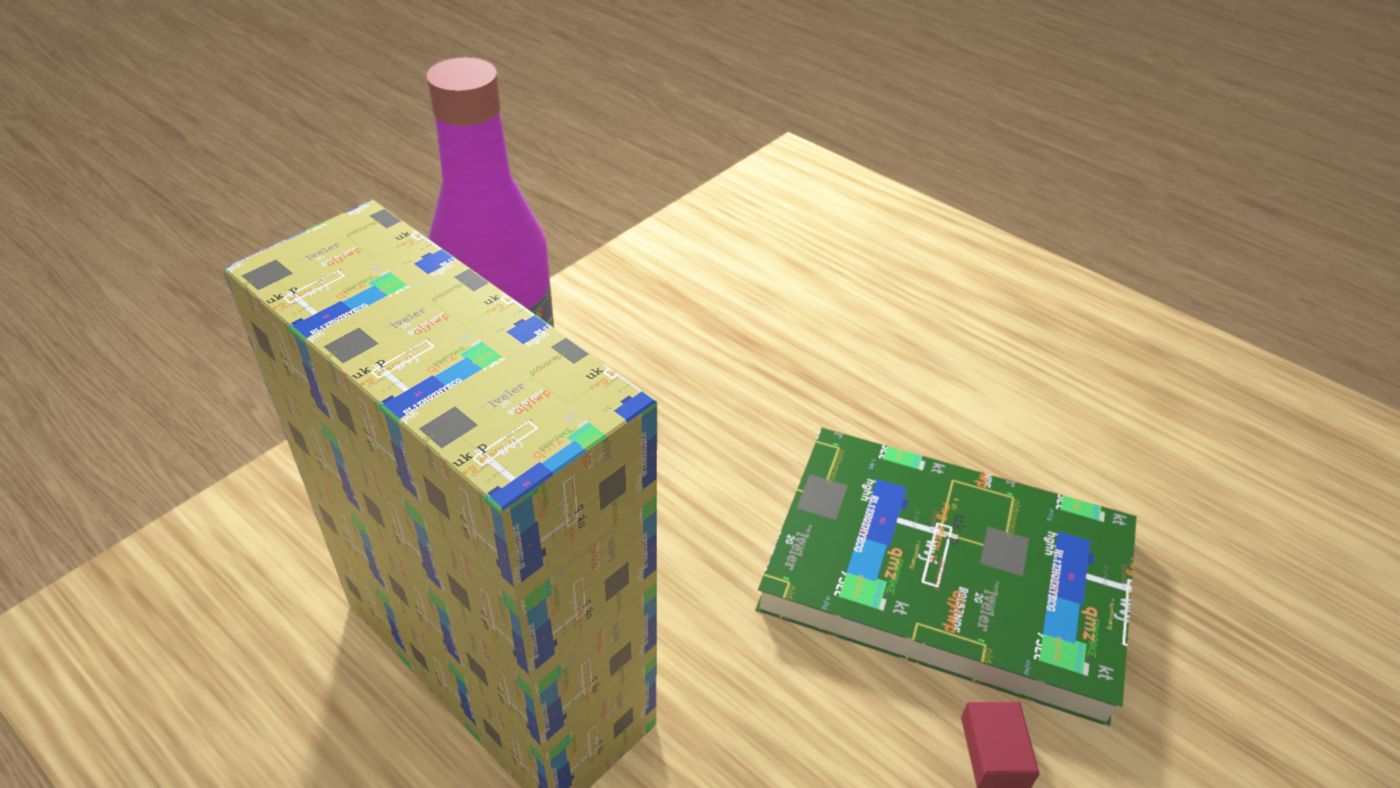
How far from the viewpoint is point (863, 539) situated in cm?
53.4

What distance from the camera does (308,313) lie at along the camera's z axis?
1.144 feet

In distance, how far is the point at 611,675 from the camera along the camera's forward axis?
0.41m

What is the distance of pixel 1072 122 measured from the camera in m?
2.47

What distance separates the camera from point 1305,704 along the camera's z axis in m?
0.49

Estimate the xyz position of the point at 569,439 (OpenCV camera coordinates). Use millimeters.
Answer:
(-40, 14, 311)

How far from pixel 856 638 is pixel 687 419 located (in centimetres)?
17.6

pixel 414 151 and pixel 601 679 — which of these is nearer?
pixel 601 679

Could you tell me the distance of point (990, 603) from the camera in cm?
50.8

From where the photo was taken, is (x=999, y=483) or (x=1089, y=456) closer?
(x=999, y=483)

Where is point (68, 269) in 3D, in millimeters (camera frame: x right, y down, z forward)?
(-1214, -239, 1945)

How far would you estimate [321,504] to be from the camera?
44.5cm

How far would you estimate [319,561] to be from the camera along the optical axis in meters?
0.54

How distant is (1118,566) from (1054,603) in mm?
46

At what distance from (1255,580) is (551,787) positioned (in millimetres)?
388

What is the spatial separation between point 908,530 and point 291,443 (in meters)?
0.31

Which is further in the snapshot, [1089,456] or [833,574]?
[1089,456]

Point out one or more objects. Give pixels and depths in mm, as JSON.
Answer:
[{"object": "book", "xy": [958, 573], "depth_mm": 520}]
